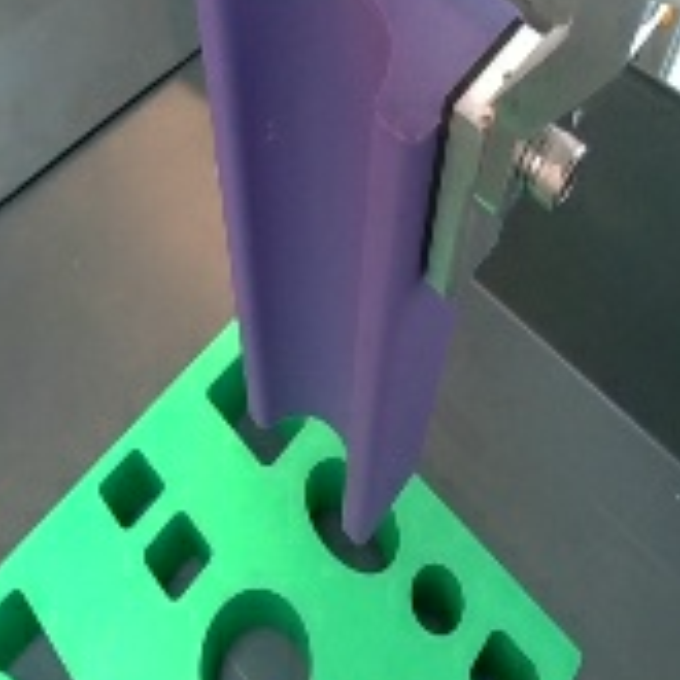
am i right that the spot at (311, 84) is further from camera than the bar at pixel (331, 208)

No

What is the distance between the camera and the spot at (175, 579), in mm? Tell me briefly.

The spot at (175, 579) lies at roughly 356 millimeters from the camera.

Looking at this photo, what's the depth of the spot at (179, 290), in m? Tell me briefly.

The spot at (179, 290) lies at roughly 0.449 meters from the camera.

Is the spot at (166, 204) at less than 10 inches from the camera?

No

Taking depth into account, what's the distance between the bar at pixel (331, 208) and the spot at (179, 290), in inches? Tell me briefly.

Straight-line distance, the bar at pixel (331, 208) to the spot at (179, 290): 12.1 inches.

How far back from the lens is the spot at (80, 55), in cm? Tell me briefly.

The spot at (80, 55) sits 50.3 centimeters from the camera.

